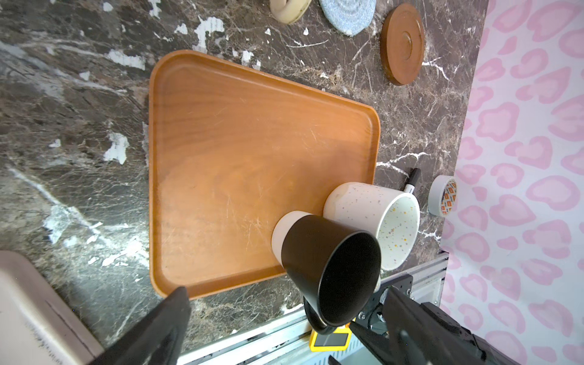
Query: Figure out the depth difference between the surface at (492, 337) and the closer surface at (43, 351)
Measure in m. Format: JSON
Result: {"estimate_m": 0.386}
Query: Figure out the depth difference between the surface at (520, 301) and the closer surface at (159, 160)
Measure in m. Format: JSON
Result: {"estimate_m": 0.305}
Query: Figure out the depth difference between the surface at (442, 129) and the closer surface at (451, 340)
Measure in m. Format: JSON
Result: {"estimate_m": 0.399}
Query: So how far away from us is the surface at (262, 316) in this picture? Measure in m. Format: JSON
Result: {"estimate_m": 0.279}
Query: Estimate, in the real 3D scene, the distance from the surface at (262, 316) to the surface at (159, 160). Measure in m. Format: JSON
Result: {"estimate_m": 0.227}
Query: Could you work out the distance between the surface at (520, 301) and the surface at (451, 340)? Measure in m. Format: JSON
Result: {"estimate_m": 0.703}
